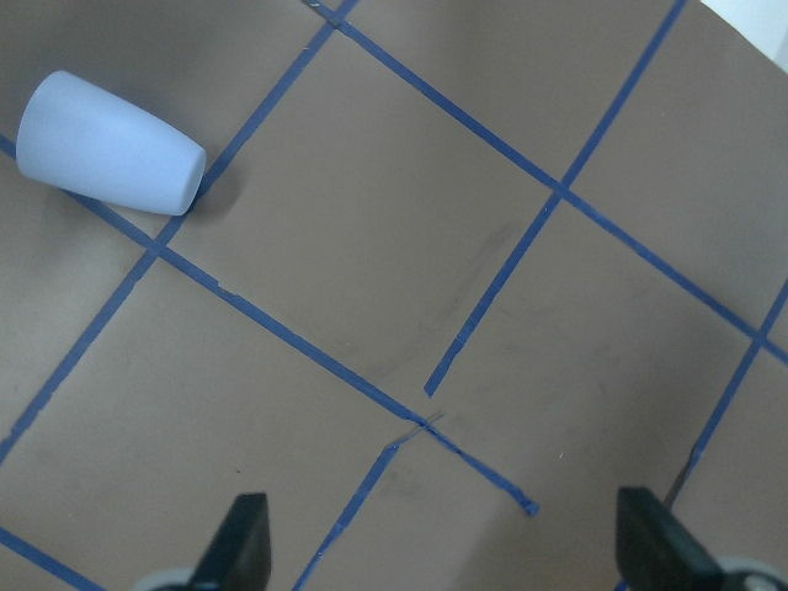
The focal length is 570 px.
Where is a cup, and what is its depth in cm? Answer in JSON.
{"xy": [86, 142], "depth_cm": 37.7}
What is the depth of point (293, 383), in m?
0.459
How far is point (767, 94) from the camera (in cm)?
54.3
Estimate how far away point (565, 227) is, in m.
0.504
